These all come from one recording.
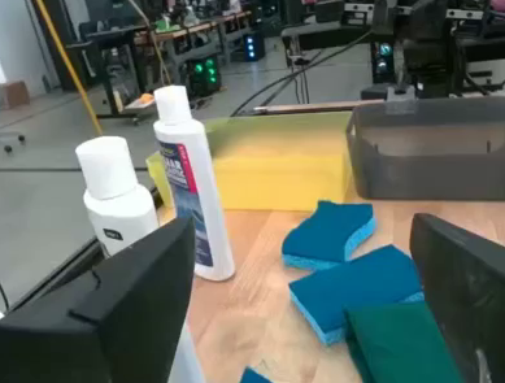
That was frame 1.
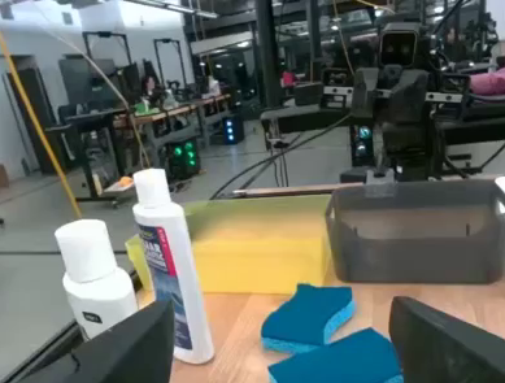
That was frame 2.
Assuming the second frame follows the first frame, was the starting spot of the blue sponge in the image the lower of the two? No.
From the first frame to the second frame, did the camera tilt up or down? Up.
